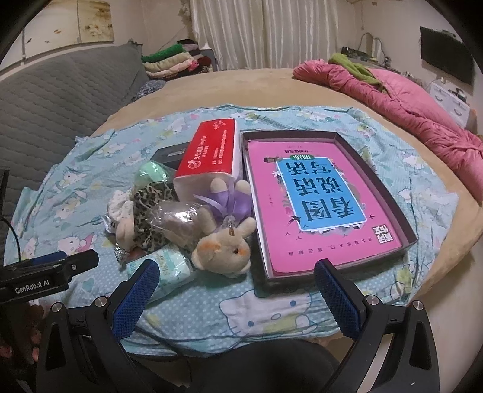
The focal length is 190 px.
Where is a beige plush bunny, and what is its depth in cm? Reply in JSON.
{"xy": [223, 251], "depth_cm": 17.3}
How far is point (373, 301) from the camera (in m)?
0.06
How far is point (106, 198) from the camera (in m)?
0.32
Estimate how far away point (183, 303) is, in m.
0.18
